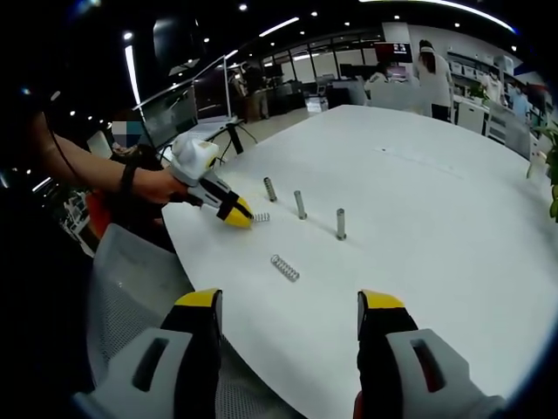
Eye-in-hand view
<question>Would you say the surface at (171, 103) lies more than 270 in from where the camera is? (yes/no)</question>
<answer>no</answer>
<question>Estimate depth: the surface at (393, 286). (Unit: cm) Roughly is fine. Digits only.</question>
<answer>20</answer>
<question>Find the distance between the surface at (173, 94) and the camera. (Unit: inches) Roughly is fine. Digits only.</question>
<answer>157</answer>
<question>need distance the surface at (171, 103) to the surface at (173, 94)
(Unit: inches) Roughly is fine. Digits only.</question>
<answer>12</answer>
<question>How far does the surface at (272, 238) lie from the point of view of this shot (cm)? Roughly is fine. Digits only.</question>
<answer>32</answer>
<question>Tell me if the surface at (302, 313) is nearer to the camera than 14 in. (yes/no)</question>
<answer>yes</answer>
